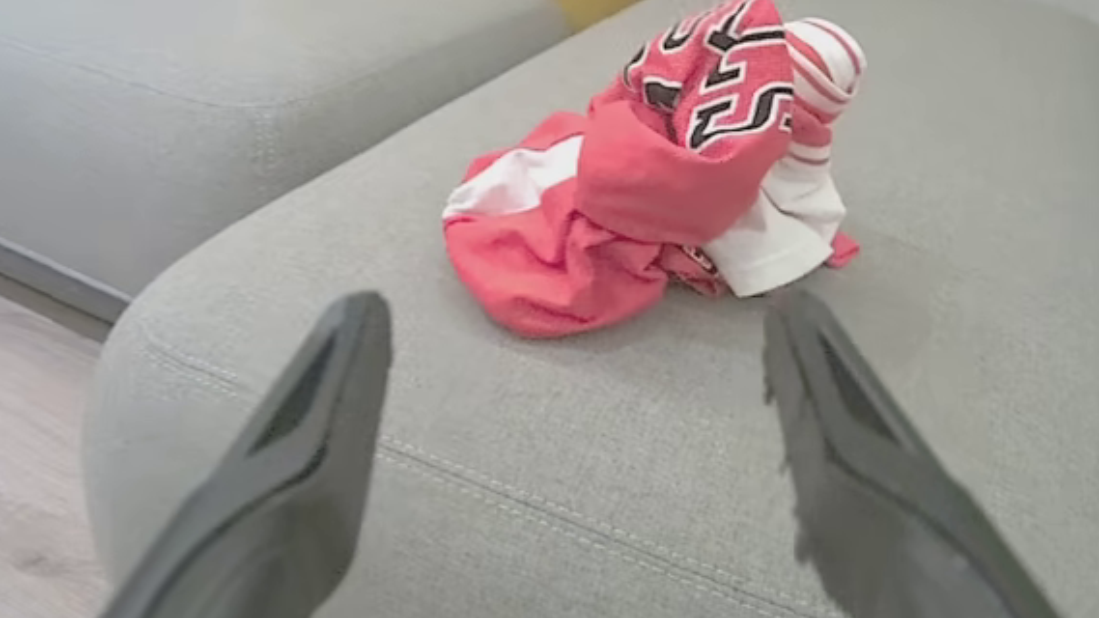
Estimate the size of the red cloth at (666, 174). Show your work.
Physical size ≈ 18.4 cm
Edge pixels: (479, 302), (792, 89)
Size in pixels = √((792 - 479)² + (302 - 89)²) = 379 px
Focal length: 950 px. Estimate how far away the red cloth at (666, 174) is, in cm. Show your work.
Distance = focal length · physical size / size in pixels = 950 · 18.4 / 379 = 46.1 cm
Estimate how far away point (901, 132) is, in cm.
73.6
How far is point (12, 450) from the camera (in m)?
0.87
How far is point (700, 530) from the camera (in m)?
0.40
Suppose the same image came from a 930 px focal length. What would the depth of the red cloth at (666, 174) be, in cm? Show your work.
Distance = focal length · physical size / size in pixels = 930 · 18.4 / 379 = 45.2 cm
